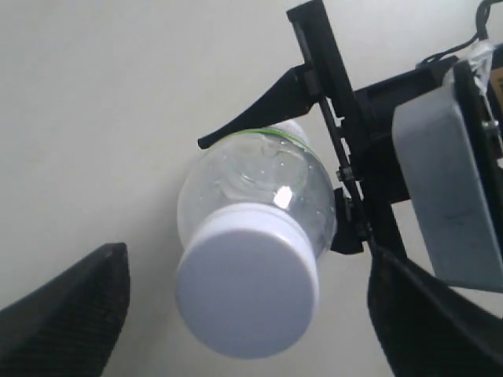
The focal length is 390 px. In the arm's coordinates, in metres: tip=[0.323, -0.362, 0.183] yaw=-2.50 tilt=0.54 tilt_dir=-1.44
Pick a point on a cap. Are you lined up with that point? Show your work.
Cap: at (247, 294)
Going straight down, the gripper lands at: (255, 274)
Offset right in the image: about -0.005 m
Offset up in the image: about -0.004 m
Image right, in the arm's axes = (cos(yaw), sin(yaw)) = (cos(-2.50), sin(-2.50)) = (-0.801, -0.598)
Image up, in the arm's axes = (-sin(yaw), cos(yaw)) = (0.598, -0.801)
Move = offset right * image right + offset up * image up = -0.005 * (-0.801, -0.598) + (-0.004) * (0.598, -0.801) = (0.002, 0.006) m
Goal = tip + move = (0.323, -0.362) + (0.002, 0.006) = (0.325, -0.356) m
Distance to move = sqrt(0.002^2 + 0.006^2) = 0.006 m
Lined up (within 0.02 m)? 0.006 < 0.02, so yes
